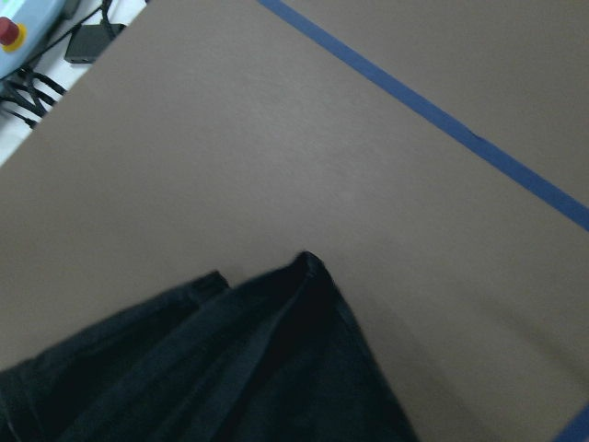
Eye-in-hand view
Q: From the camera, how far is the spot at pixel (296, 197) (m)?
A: About 0.265 meters
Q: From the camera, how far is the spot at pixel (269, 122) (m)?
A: About 0.285 meters
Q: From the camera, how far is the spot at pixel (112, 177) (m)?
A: About 0.309 meters
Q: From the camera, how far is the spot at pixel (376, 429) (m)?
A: About 0.215 meters
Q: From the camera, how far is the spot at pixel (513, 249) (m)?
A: About 0.224 meters
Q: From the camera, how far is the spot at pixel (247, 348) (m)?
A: About 0.237 meters
